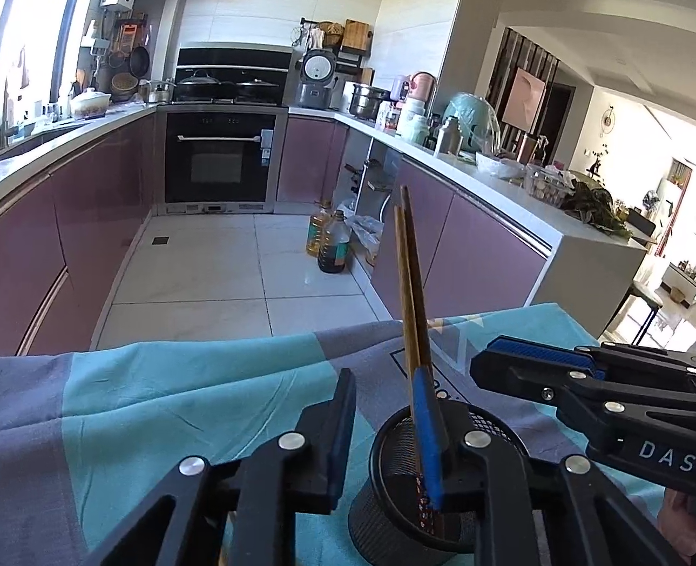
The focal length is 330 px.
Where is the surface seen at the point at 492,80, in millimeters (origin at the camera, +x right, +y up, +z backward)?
(1459, 2172, -2793)

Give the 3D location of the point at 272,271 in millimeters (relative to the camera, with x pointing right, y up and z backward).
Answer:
(-407, 65, -1753)

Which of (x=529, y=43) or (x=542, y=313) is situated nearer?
(x=542, y=313)

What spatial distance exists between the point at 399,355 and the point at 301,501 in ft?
0.852

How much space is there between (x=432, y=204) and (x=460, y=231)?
0.598 ft

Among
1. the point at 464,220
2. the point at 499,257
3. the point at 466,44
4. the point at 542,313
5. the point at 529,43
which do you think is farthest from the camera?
the point at 529,43

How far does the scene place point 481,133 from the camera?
1.416 meters

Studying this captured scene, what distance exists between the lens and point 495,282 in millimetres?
784

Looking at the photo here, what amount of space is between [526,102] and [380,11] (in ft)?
6.388

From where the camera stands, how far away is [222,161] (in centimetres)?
202.8

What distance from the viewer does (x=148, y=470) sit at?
17.2cm

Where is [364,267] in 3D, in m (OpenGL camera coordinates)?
(0.085, 0.080, -1.684)

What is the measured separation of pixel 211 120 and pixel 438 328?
210.3 cm

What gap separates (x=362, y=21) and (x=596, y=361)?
295.1 cm

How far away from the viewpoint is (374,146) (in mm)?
1580

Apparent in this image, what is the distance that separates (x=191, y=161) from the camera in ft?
6.426

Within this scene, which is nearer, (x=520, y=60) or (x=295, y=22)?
(x=295, y=22)

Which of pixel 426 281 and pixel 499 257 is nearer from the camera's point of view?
pixel 499 257

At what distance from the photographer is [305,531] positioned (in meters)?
0.167

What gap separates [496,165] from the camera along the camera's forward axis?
36.31 inches

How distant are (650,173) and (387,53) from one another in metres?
4.053

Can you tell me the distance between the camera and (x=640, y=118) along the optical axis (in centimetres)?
281.5

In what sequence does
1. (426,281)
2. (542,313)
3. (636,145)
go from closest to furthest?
1. (542,313)
2. (426,281)
3. (636,145)
